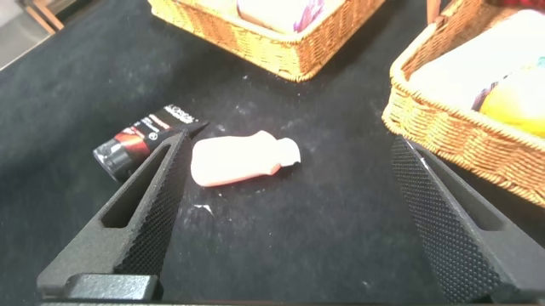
I wonder if point x=317, y=235 is further away from the camera than point x=45, y=138.
no
Would you say point x=182, y=34 is behind point x=381, y=161, depth-wise, from the camera's view?
yes
What depth does the camera see point x=226, y=112 at? [cm] A rough figure will do.
36
Is the gap between the camera and point x=39, y=85 smaller than 37 cm?
no
